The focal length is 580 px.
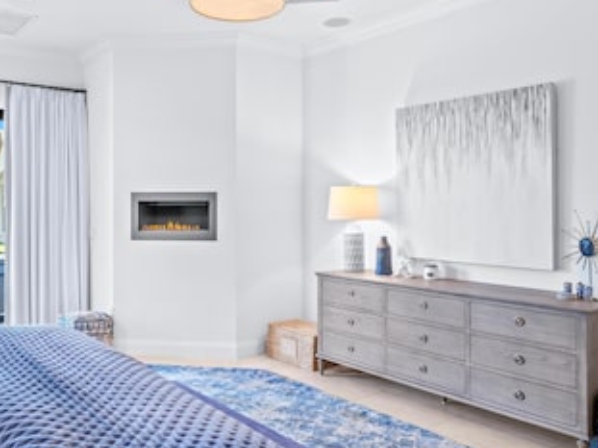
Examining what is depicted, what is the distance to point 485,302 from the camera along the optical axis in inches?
136

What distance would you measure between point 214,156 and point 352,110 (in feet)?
3.92

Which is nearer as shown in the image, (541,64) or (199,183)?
(541,64)

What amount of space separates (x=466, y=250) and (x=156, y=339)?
2.58 m

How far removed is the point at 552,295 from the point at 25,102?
14.2 ft

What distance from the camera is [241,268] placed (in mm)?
4861

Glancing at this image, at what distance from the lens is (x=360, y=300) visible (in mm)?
4170

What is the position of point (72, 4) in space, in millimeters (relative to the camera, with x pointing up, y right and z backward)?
(1546, -1603, -3927)

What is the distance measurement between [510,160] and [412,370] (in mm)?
1446

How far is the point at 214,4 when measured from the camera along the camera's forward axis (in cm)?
208

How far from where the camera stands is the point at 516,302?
3.30m

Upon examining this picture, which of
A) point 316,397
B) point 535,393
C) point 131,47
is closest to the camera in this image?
point 535,393

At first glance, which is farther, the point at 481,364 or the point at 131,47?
the point at 131,47

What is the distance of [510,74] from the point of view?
3809mm

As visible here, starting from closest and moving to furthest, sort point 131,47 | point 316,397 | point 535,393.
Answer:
point 535,393
point 316,397
point 131,47

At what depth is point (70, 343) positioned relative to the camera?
2.33m

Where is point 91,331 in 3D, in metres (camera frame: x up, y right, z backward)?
(-0.89, -1.73, -4.71)

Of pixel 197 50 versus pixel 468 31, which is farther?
pixel 197 50

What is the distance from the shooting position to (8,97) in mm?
4806

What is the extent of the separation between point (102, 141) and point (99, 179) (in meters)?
0.36

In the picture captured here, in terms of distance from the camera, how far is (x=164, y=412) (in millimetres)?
1612

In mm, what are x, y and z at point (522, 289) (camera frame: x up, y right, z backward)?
(-389, 1328, -3717)

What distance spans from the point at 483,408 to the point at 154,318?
2.64 metres
